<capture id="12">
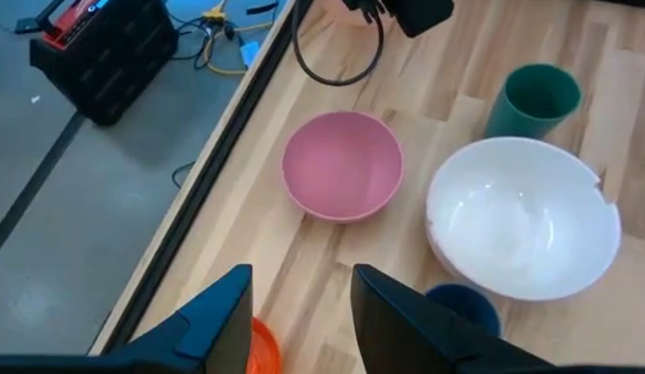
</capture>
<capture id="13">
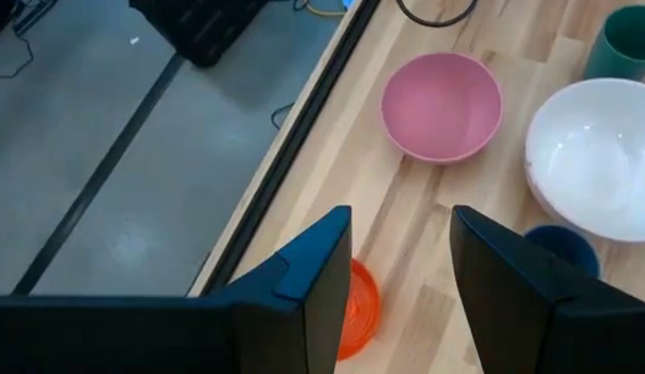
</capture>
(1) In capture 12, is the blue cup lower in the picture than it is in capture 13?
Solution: yes
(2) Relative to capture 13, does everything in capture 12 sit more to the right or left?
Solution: left
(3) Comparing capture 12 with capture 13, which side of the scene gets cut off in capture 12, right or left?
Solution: left
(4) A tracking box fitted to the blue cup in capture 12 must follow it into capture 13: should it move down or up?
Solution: up
